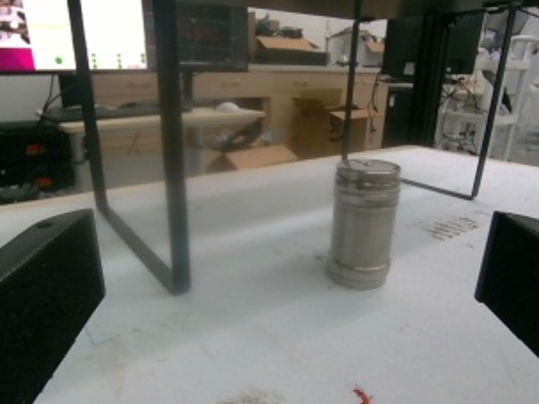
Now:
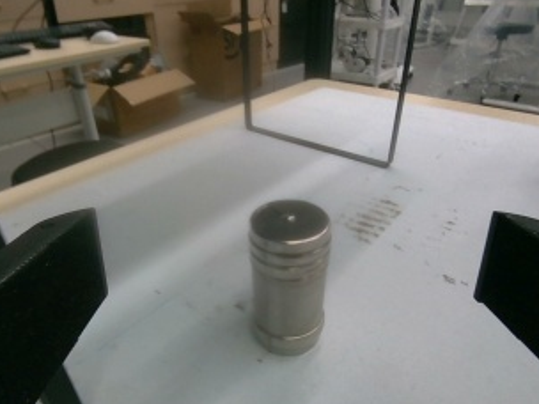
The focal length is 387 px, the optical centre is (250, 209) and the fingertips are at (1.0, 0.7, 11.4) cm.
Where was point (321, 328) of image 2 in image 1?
[387, 273]
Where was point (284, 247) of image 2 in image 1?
[362, 175]
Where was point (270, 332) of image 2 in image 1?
[342, 262]
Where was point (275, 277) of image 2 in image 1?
[352, 204]
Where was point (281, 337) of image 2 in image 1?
[350, 267]
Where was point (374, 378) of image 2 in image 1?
[430, 312]
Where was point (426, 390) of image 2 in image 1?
[478, 326]
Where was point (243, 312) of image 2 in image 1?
[321, 261]
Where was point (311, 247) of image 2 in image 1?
[384, 180]
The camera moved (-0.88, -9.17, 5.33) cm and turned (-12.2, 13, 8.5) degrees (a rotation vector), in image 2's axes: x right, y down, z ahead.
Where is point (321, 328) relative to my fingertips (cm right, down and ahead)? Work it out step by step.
Same point in image 1: (387, 273)
Lens distortion: small
With the camera's turn undone = (387, 273) rotated by (12.2, -13, -8.5) degrees = (295, 175)
Shift in y = 175 − 328 = -153 px
Pixels from centre = 175 − 209 = -34 px
Depth = (focal length × move down − pixels from centre × move ahead) ÷ shift = (387 × (-9.17) − (-34) × 5.33) ÷ (-153) = (-3548.79 − (-181.22)) ÷ (-153) = -3367.57 ÷ (-153) = 22.0 cm
Right of the camera = (x − centre x) × depth ÷ focal length = (321 − 250) × 22.0 ÷ 387 = 4.0 cm
Down from the camera = (y − centre y) × depth ÷ focal length = (328 − 209) × 22.0 ÷ 387 = 6.8 cm
Offset = (right, down, depth) − fingertips = (4.0, 6.8, 22.0) − (1.0, 0.7, 11.4) = (3.0, 6.1, 10.6) cm
Is that point where the fingertips would close? no
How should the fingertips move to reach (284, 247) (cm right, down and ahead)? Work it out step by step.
Same point in image 1: (362, 175)
Lens distortion: small
With the camera's turn undone = (362, 175) rotated by (12.2, -13, -8.5) degrees = (262, 82)
Shift in y = 82 − 247 = -165 px
Pixels from centre = 82 − 209 = -127 px
Depth = (focal length × move down − pixels from centre × move ahead) ÷ shift = (387 × (-9.17) − (-127) × 5.33) ÷ (-165) = (-3548.79 − (-676.91)) ÷ (-165) = -2871.88 ÷ (-165) = 17.4 cm
Right of the camera = (x − centre x) × depth ÷ focal length = (284 − 250) × 17.4 ÷ 387 = 1.5 cm
Down from the camera = (y − centre y) × depth ÷ focal length = (247 − 209) × 17.4 ÷ 387 = 1.7 cm
Offset = (right, down, depth) − fingertips = (1.5, 1.7, 17.4) − (1.0, 0.7, 11.4) = (0.5, 1.0, 6.0) cm
Is that point where the fingertips would close? no
